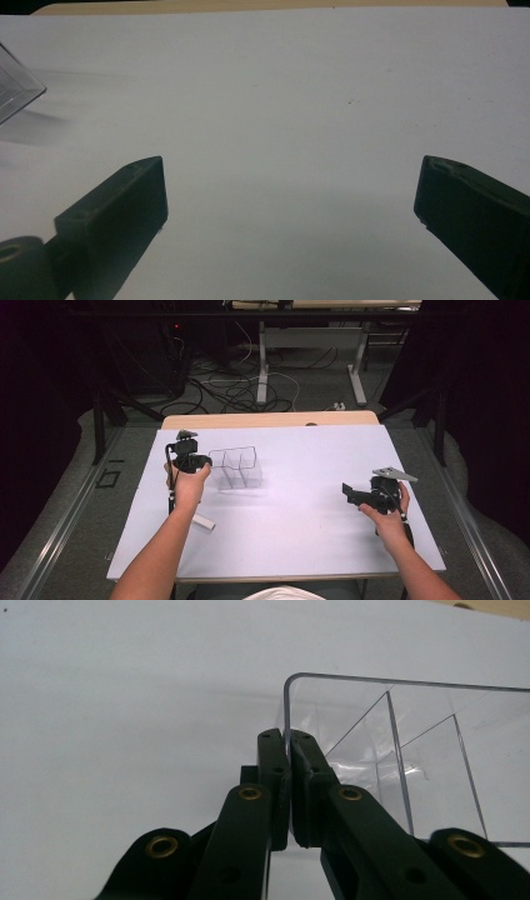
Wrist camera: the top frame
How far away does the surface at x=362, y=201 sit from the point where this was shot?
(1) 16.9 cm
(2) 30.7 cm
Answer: 1
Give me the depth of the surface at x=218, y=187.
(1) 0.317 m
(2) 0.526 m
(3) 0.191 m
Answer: 3
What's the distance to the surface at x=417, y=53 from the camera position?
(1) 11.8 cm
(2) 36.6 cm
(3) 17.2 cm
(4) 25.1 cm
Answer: 4
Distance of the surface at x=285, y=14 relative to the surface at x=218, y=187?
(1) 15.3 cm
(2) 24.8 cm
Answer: 2
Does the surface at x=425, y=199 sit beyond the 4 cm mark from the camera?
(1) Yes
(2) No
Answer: 1
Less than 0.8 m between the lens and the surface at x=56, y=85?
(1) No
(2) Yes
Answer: 2
